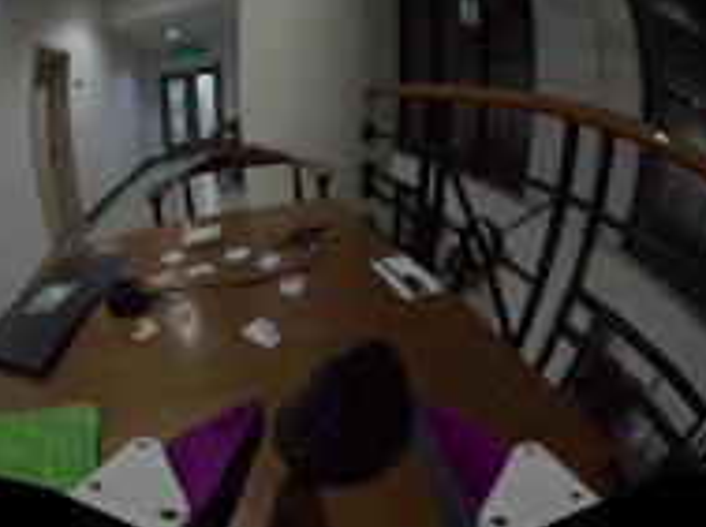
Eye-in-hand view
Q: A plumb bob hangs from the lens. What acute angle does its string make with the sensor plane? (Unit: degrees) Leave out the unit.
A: 27
